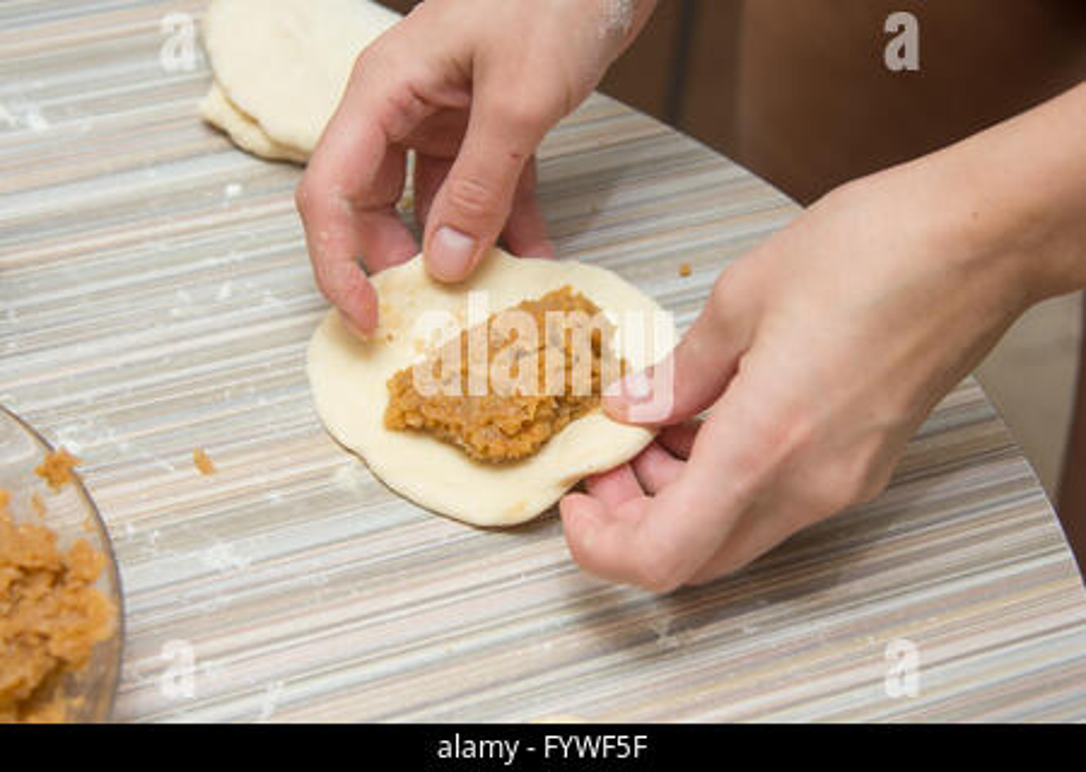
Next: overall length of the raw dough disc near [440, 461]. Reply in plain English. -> The physical length of the raw dough disc near [440, 461] comes to roughly 0.120 m.
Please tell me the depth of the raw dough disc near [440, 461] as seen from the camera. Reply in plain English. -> The range from the camera to the raw dough disc near [440, 461] is 0.575 m.
